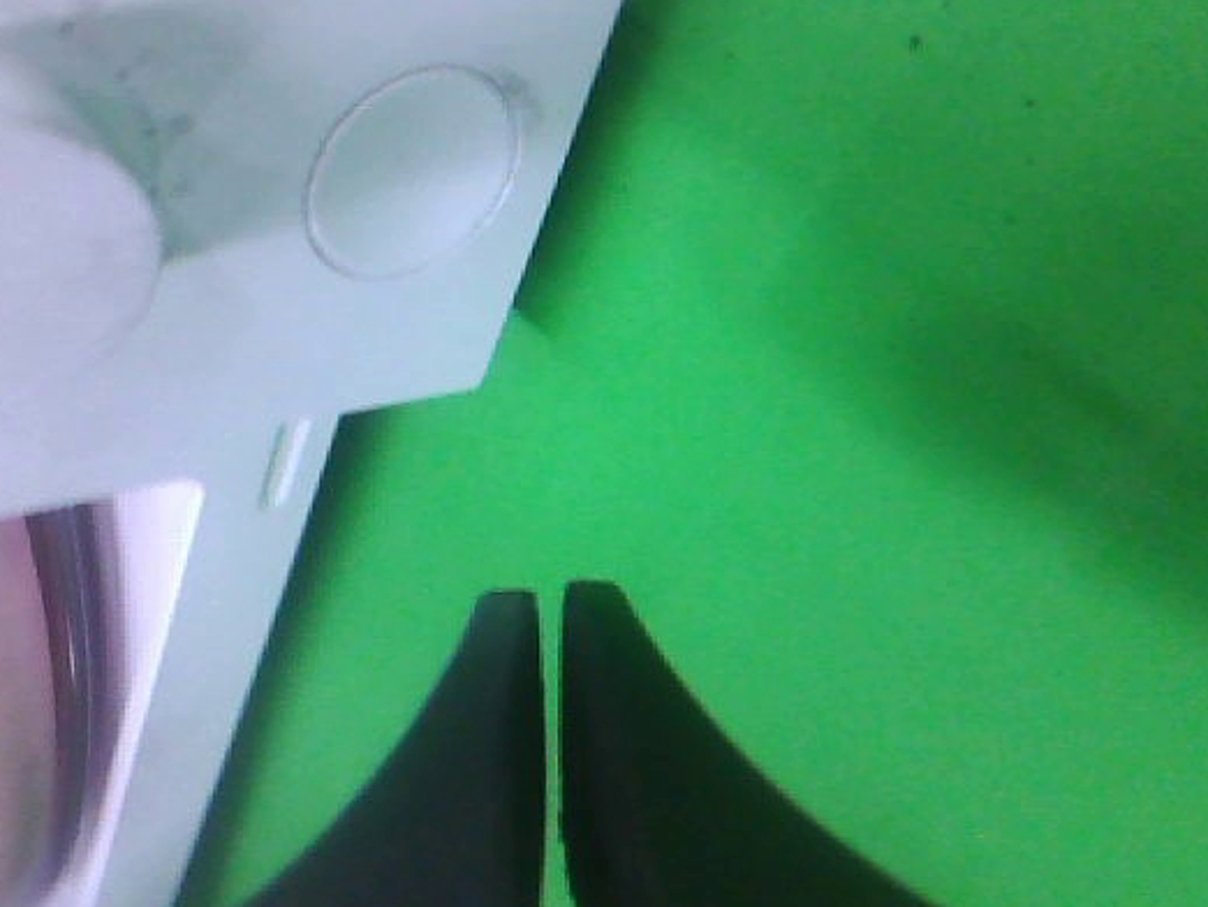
<question>Before I do anything, I need to know how wide the round button near (415, 170) is.</question>
<answer>roughly 33 millimeters</answer>
<question>In three-dimensional space, how far apart are the round button near (415, 170) and the green cloth near (878, 373)?</question>
<answer>roughly 73 millimeters</answer>
